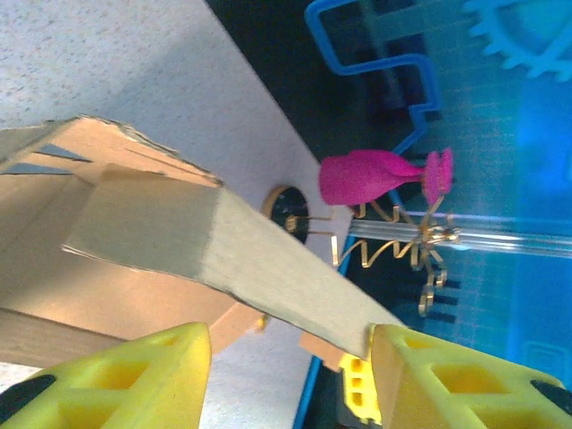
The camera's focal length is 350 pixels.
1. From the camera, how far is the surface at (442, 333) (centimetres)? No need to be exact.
I'd estimate 82 centimetres.
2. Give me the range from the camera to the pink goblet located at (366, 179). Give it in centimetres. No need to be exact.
Somewhere near 52 centimetres.
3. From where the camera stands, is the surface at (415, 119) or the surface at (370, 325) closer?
Closer: the surface at (370, 325)
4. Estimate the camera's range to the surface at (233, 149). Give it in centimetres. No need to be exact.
Looks like 59 centimetres.
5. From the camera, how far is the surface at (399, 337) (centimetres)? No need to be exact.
Estimated at 8 centimetres.
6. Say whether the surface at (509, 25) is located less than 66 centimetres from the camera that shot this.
Yes.
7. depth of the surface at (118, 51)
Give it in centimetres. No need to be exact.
It's roughly 42 centimetres from the lens.
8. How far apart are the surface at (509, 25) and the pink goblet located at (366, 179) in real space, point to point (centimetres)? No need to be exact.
Around 26 centimetres.
